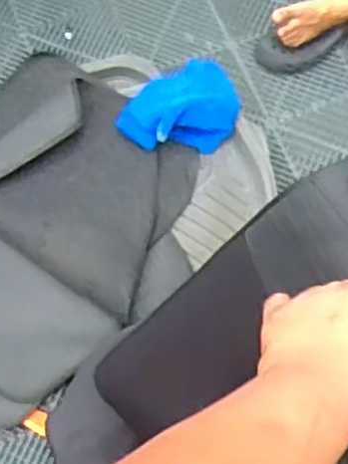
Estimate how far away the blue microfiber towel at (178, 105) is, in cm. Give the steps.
Endpoints: (117, 117), (238, 116)
Physical size ≈ 22.9 cm
Size in pixels = √((238 − 117)² + (117 − 116)²) = 121 px
Focal length ≈ 740 px
Depth = focal length × physical size / size in pixels = 740 × 22.9 / 121 = 140.0 cm
